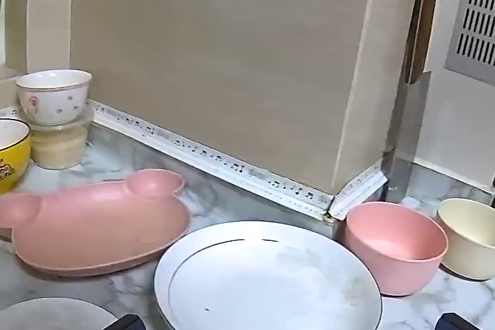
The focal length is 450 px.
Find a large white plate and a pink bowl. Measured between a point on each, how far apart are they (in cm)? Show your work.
Large white plate: pixel (261, 297), depth ≈ 42.5 cm
Pink bowl: pixel (377, 226), depth ≈ 50.8 cm
Offset in the image plane ≈ 14.3 cm
Depth offset = 50.8 - 42.5 = 8.3 cm
Total distance = sqrt(offset in the image plane^2 + depth offset^2) = sqrt(14.3^2 + 8.3^2) = 16.5 cm
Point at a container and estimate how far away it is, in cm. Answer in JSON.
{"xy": [55, 146], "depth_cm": 56.2}
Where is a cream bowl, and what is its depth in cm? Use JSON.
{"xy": [463, 216], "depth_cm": 55.3}
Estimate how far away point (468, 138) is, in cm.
59.6
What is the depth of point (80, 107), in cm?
55.9
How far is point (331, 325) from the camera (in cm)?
40.3
